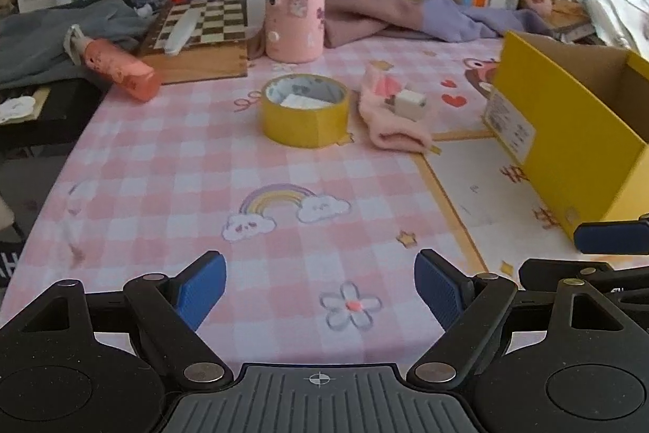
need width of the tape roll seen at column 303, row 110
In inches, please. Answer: Best guess: 3.4 in.
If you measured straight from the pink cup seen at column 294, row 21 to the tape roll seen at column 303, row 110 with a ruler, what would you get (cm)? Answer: About 19.9 cm, straight-line.
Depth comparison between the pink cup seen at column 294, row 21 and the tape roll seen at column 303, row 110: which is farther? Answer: The pink cup, I'd say.
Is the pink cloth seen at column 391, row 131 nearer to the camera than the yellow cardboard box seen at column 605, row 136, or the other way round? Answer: The yellow cardboard box is nearer the lens.
